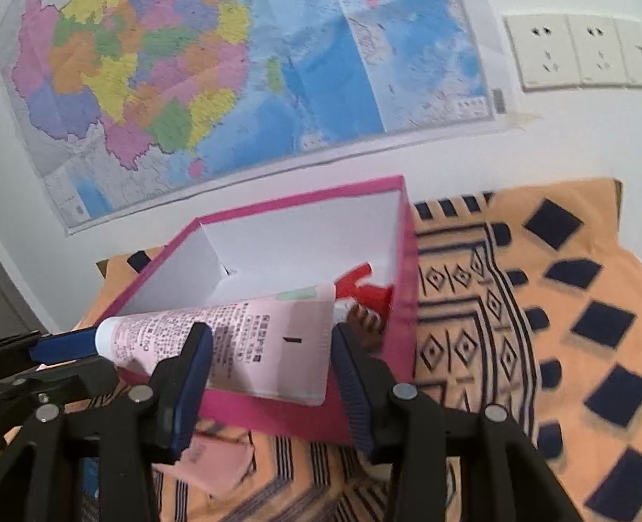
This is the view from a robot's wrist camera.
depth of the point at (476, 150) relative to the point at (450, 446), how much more 259 millimetres
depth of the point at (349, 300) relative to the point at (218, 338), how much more 222 millimetres
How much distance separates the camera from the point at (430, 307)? 320 millimetres
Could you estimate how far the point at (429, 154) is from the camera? 348 millimetres
